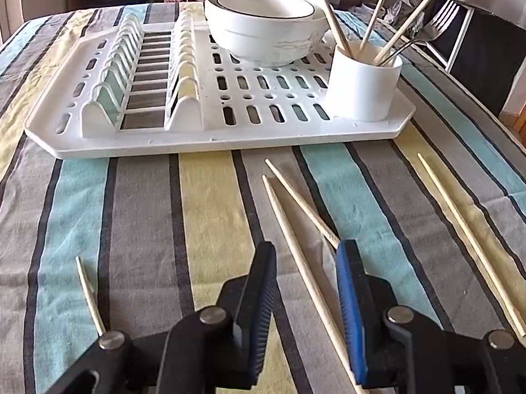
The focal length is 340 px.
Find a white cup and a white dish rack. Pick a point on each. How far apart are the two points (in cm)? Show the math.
White cup: at (362, 90), depth ≈ 30.4 cm
White dish rack: at (137, 88), depth ≈ 31.2 cm
Difference across the image ≈ 22.6 cm
Depth difference = 31.2 - 30.4 = 0.8 cm
Total distance = √(difference across the image² + depth difference²) = √(22.6² + 0.8²) = 22.6 cm
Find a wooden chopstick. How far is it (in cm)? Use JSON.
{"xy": [465, 233], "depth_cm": 25.3}
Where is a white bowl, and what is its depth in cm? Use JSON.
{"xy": [268, 26], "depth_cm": 31.7}
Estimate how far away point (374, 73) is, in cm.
29.1
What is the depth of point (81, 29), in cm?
41.6
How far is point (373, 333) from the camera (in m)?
0.072
